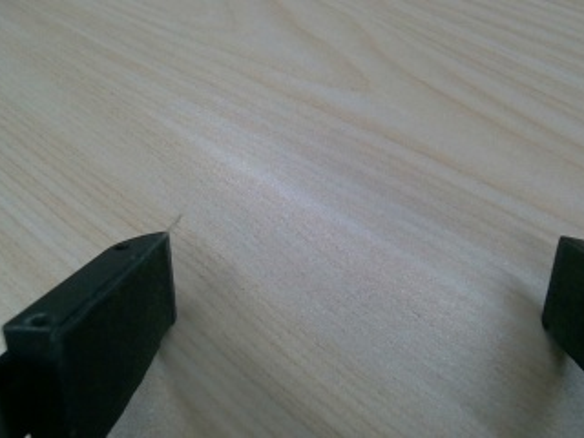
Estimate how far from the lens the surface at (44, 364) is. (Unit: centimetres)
5.4 cm
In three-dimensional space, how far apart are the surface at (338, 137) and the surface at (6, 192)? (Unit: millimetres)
100 mm
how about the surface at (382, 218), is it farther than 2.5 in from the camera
Yes
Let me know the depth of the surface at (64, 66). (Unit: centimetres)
14.6 cm
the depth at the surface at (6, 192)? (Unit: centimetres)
12.2 cm
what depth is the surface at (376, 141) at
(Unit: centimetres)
12.3 cm
